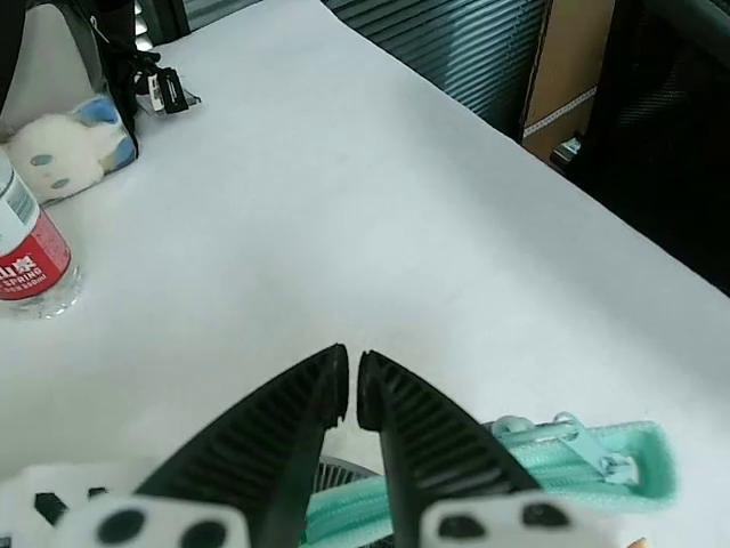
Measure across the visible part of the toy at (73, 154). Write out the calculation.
Actual span ~ 7.0 cm
Opposite edges: (53, 114), (90, 186)
Span in the image = sqrt((90 - 53)**2 + (186 - 114)**2) = 81 px
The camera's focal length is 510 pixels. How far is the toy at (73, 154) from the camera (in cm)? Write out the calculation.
Distance = focal length * actual span / span in the image = 510 * 7.0 / 81 = 44.1 cm
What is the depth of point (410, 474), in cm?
8.9
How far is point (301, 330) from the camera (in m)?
0.402
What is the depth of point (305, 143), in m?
0.508
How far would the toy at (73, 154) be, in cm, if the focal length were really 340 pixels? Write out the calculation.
Distance = focal length * actual span / span in the image = 340 * 7.0 / 81 = 29.4 cm
